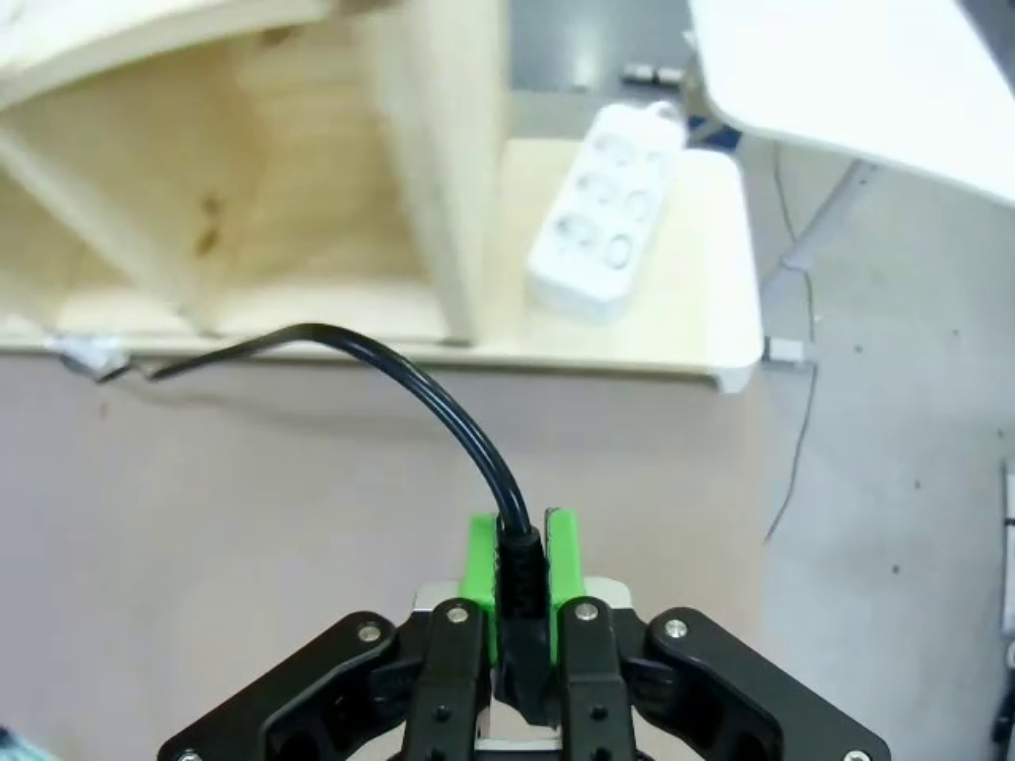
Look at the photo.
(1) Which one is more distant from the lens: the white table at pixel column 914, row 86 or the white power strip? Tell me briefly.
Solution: I think the white table.
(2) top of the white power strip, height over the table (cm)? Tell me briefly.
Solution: Its top is 9.4 cm up.
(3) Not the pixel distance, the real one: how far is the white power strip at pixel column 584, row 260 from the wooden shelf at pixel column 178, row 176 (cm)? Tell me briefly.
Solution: About 27.9 cm.
